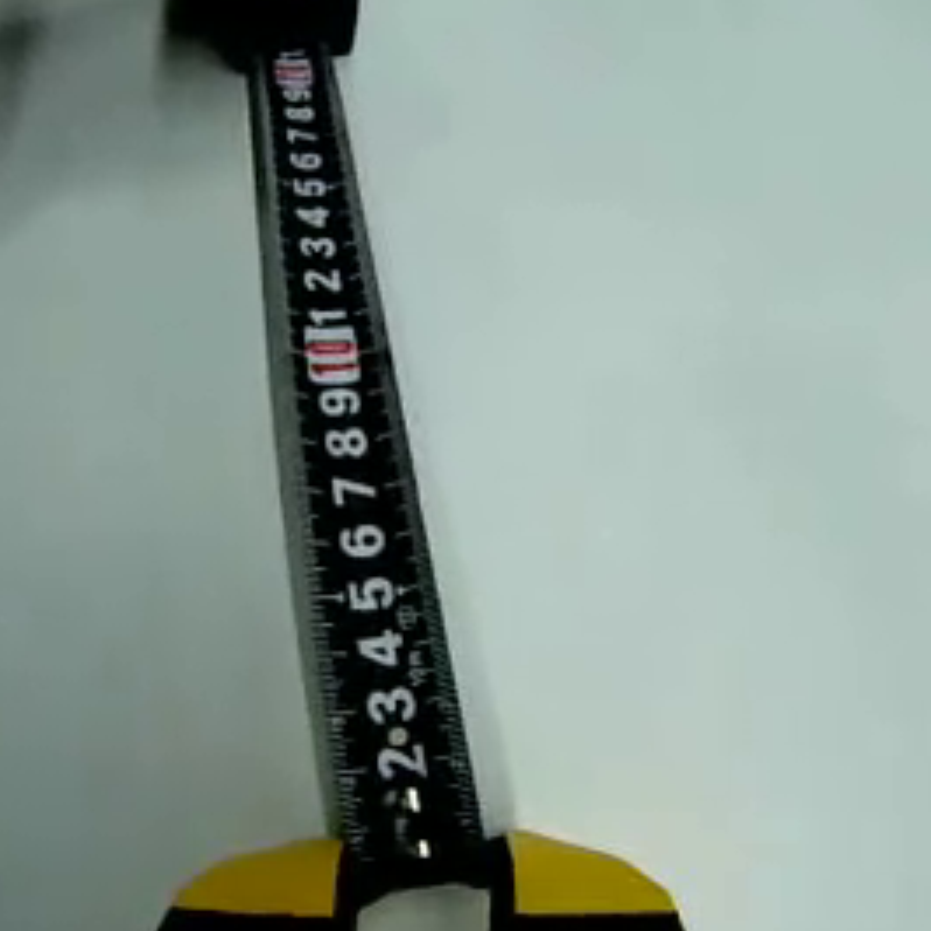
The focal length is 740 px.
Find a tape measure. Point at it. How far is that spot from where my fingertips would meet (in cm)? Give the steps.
Where the fingertips would meet: pixel (445, 809), depth ≈ 12.5 cm
Tape measure: pixel (383, 680), depth ≈ 11.6 cm
Forward = object depth - fingertip depth = 11.6 - 12.5 = -0.9 cm
Right of the fingertips ≈ -1.0 cm
Down from the fingertips ≈ -2.8 cm
Straight-line distance = √(forward² + right² + down²) = √((-0.9)² + (-1.0)² + (-2.8)²) = 3.1 cm
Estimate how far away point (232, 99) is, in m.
0.198
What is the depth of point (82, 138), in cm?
19.6
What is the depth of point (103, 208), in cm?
18.4
